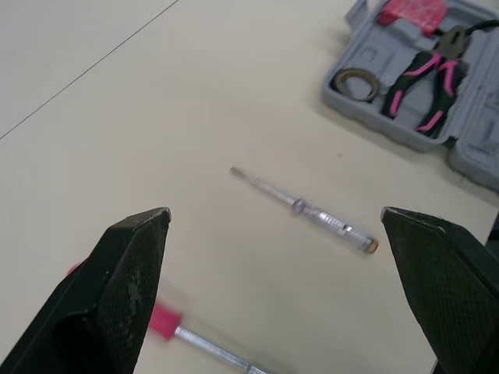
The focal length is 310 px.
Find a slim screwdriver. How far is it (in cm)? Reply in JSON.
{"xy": [366, 243], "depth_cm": 23.2}
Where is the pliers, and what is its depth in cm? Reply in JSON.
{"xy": [444, 58], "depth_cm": 30.4}
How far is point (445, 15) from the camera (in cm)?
34.1
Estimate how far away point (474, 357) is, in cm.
6.2
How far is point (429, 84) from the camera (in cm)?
30.2
